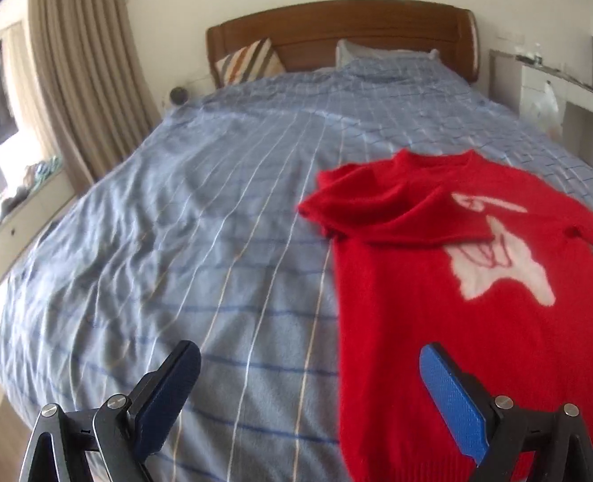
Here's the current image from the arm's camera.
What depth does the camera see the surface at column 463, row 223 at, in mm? 270
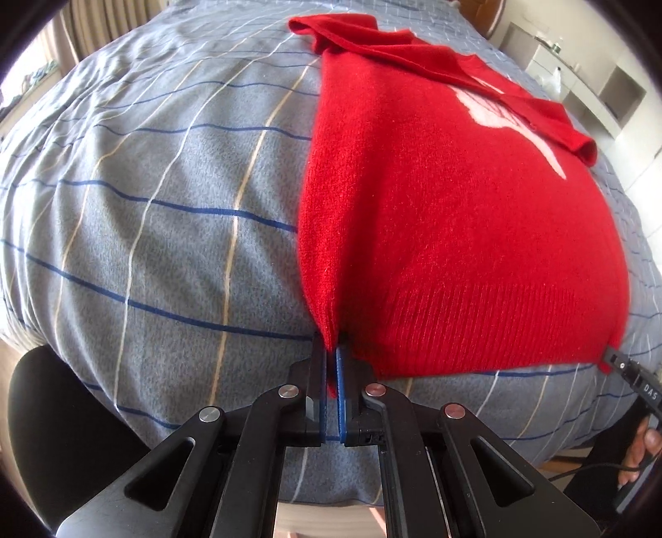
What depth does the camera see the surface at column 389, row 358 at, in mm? 88
